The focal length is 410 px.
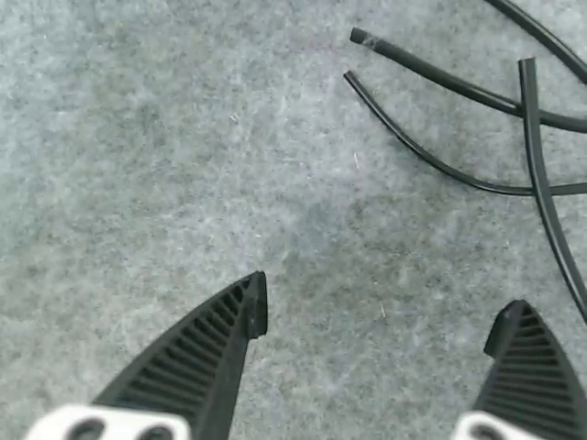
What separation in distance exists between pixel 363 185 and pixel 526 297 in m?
0.076

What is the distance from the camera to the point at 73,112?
0.553 ft

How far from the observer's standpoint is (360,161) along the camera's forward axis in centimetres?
16.6

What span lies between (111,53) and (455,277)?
166 mm

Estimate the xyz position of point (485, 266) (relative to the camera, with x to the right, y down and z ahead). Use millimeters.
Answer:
(71, 18, 161)

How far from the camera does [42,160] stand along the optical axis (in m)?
0.166

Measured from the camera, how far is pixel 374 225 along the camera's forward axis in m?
0.163

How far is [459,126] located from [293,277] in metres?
0.090

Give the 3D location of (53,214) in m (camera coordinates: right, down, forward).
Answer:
(-0.098, -0.002, 0.163)

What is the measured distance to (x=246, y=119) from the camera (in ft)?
0.553

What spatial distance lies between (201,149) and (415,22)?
4.08 inches

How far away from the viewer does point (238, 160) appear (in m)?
0.166

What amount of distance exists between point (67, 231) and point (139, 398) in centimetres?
10.6

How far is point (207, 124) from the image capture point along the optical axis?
16.8 centimetres

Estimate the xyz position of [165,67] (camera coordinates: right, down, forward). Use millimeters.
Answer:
(-56, -63, 171)

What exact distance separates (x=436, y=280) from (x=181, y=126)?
118mm

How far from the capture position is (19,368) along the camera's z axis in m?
0.156

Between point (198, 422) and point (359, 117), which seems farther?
point (359, 117)

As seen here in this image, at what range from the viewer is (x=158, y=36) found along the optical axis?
0.173m
